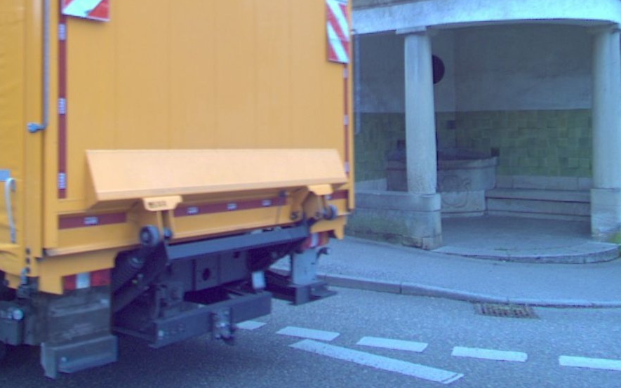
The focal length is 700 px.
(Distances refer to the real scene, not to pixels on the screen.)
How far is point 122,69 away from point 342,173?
1246 mm

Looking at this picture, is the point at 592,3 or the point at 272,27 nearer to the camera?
the point at 272,27

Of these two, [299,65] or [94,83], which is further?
[299,65]

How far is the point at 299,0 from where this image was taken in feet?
10.1

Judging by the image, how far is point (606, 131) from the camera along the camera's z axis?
903cm

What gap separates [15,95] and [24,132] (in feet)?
0.56

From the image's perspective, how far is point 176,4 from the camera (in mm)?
2425

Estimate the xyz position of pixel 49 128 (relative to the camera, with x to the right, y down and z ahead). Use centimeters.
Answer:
(-106, -25, 275)

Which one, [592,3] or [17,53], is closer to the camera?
[17,53]

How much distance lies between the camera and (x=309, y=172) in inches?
123

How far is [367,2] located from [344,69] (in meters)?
0.44

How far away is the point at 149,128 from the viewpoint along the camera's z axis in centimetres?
249

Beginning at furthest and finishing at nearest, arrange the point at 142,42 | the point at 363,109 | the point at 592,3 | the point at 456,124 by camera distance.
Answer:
the point at 592,3
the point at 456,124
the point at 363,109
the point at 142,42

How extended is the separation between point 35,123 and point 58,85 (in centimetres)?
25

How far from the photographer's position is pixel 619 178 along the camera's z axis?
9.21 metres

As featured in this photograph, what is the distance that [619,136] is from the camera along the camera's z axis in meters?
9.13

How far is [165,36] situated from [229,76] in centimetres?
35

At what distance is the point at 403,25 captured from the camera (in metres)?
3.95

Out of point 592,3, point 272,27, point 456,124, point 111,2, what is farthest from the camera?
point 592,3

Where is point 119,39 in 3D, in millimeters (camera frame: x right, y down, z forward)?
(-677, -528, 2392)

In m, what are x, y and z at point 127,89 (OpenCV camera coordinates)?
(-0.64, -0.35, 2.37)

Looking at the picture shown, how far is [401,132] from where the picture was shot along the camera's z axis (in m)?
3.92

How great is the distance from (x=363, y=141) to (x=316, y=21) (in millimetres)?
661
